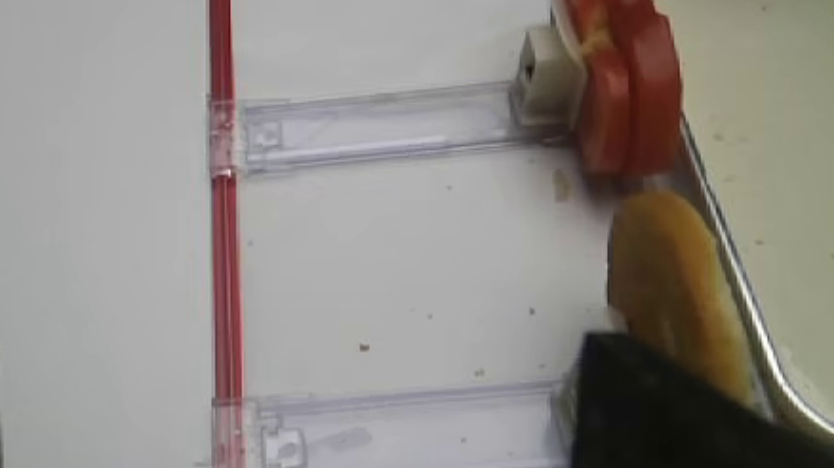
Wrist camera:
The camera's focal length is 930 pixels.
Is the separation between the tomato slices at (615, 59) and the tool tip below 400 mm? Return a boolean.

true

